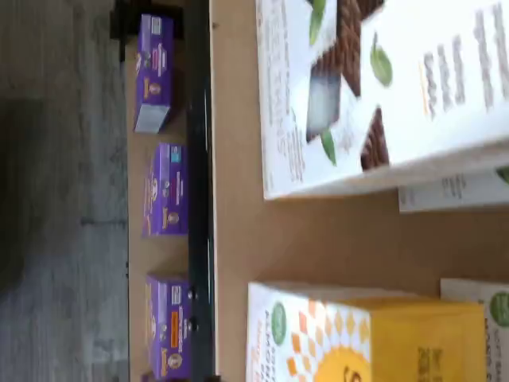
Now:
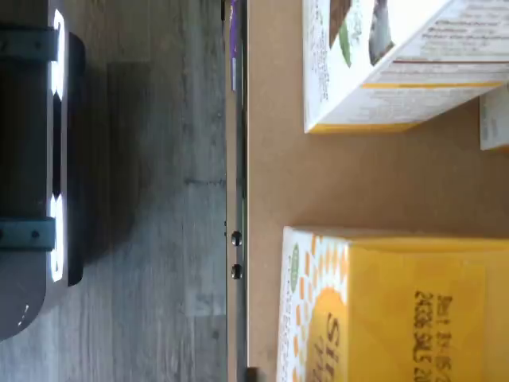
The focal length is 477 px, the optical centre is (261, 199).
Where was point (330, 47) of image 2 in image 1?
[307, 143]
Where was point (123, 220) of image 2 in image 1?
[11, 265]
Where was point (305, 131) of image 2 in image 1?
[266, 198]
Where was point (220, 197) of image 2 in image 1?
[120, 237]
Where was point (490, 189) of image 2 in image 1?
[407, 243]
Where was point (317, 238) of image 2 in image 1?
[318, 303]
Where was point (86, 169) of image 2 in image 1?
out of view
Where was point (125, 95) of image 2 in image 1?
[14, 132]
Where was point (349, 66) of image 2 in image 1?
[334, 165]
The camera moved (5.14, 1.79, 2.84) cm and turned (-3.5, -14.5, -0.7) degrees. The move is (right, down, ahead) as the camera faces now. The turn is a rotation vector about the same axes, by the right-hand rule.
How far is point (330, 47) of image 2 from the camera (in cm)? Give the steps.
Same point in image 1: (307, 143)
Lens distortion: small
Without the rotation = (307, 143) rotated by (3.5, 14.5, 0.7) degrees = (437, 110)
Disparity in x = 437 - 330 = 107 px
Pixels from centre = 437 - 261 = 176 px
Depth = (focal length · move right - pixels from centre · move ahead) / disparity = (477 · 5.14 - 176 · 2.84) / 107 = (2451.78 - 499.84) / 107 = 1951.94 / 107 = 18.2 cm
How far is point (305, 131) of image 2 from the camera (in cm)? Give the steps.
Same point in image 1: (266, 198)
Lens distortion: small
Without the rotation = (266, 198) rotated by (3.5, 14.5, 0.7) degrees = (390, 169)
Disparity in x = 390 - 305 = 85 px
Pixels from centre = 390 - 261 = 129 px
Depth = (focal length · move right - pixels from centre · move ahead) / disparity = (477 · 5.14 - 129 · 2.84) / 85 = (2451.78 - 366.36) / 85 = 2085.42 / 85 = 24.5 cm
